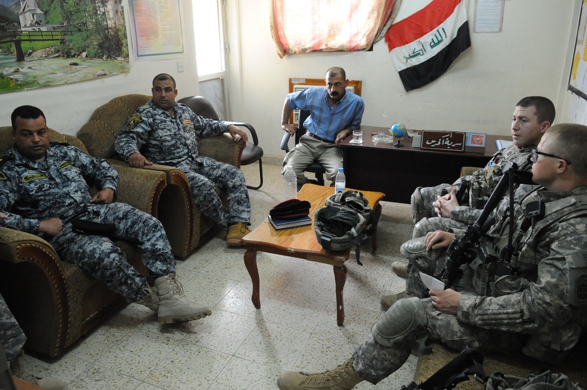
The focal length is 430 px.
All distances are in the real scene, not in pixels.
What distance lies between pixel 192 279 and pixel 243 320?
57 cm

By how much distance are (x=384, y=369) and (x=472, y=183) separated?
4.66ft

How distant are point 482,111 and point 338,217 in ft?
8.57

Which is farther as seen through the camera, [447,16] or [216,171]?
[447,16]

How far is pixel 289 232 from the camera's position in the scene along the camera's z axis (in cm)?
243

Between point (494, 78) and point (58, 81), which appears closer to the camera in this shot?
point (58, 81)

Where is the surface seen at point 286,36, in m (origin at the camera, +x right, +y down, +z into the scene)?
(-0.07, -1.67, 4.56)

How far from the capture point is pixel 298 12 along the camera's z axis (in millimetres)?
4441

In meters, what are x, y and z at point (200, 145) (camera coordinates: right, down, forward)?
(-0.78, -0.41, 3.63)

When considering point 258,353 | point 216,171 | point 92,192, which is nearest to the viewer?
point 258,353

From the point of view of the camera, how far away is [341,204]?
253cm

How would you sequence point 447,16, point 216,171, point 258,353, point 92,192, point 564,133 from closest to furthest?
point 564,133 < point 258,353 < point 92,192 < point 216,171 < point 447,16

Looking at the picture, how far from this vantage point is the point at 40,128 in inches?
90.9

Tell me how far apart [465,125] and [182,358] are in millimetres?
3418

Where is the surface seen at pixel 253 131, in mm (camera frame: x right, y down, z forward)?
(-370, -586, 3980)

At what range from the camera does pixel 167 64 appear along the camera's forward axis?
3887 millimetres

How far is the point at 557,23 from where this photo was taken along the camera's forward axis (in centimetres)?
372

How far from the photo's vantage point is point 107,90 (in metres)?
3.30

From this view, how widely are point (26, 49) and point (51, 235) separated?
4.10ft

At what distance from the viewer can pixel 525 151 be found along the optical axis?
2352 millimetres

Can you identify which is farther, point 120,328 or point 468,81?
point 468,81

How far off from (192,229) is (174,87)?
1.13 meters

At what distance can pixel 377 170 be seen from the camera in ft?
11.0
